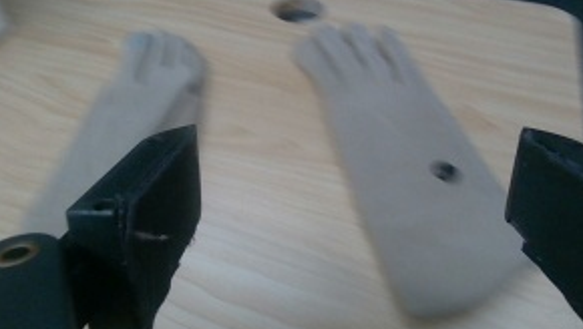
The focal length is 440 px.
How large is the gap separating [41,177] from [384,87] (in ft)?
0.796

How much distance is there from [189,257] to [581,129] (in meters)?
0.276

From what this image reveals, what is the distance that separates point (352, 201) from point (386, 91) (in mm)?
96

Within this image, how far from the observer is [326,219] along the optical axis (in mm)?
260

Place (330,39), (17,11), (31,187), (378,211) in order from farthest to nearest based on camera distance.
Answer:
1. (17,11)
2. (330,39)
3. (31,187)
4. (378,211)

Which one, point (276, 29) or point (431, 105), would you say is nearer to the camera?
point (431, 105)

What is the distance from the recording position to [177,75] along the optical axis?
1.145ft

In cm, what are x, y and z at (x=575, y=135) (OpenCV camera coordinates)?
(19.9, -2.0, 29.4)

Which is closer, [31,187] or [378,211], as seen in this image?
[378,211]

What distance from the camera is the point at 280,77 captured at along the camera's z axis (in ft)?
1.140

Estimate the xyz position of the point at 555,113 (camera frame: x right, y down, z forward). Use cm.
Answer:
(19.3, -3.7, 30.8)

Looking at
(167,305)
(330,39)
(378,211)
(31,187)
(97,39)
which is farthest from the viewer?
(97,39)

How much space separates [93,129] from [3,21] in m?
0.180

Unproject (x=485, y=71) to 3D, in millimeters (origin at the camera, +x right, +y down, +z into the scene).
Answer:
(157, -76, 342)

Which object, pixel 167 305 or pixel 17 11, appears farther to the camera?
pixel 17 11

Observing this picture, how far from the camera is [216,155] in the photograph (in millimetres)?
296

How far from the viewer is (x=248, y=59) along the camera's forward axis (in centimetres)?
36.3

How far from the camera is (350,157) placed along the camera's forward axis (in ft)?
0.915

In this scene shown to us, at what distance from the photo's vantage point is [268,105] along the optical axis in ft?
1.069

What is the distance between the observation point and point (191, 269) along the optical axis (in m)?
0.245

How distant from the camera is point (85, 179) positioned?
0.282m

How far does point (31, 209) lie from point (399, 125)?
0.779 ft

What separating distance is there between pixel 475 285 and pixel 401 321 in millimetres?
45
